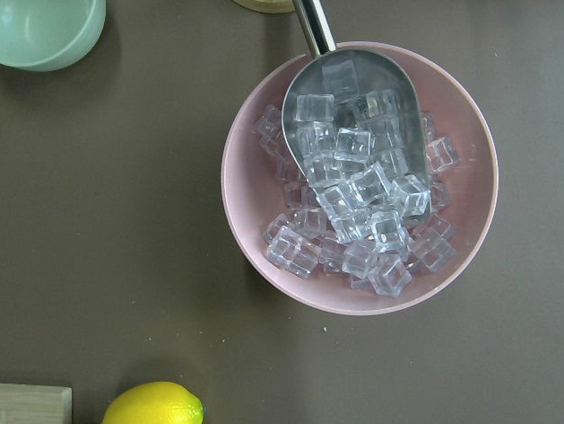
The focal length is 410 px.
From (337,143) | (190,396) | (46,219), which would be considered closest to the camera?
(337,143)

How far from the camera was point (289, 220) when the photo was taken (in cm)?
36.5

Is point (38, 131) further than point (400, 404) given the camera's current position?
Yes

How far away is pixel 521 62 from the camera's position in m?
0.393

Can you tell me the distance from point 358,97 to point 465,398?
0.290 meters

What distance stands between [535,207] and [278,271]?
25.2 centimetres

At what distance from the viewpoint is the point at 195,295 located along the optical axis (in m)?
0.408

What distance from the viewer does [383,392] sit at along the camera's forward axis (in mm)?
388

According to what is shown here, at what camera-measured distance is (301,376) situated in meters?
0.395

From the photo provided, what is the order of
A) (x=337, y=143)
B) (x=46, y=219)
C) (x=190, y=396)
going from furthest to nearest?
(x=46, y=219)
(x=190, y=396)
(x=337, y=143)

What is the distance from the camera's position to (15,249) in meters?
0.425

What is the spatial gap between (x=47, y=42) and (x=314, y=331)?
1.299ft

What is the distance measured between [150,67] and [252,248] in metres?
0.232

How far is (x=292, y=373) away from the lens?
396mm

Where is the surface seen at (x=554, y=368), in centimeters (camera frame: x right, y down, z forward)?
(24.9, 14.3, 37.7)

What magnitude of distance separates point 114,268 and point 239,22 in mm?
278

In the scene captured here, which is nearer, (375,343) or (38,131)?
(375,343)

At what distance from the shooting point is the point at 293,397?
39.5cm

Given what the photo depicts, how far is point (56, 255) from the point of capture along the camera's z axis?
422 millimetres

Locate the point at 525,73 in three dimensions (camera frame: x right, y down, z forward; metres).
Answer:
(0.232, -0.132, 0.392)

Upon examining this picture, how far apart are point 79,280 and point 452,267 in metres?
0.350

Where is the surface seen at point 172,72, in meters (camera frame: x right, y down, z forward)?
(-0.111, -0.142, 0.421)

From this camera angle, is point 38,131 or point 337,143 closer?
point 337,143
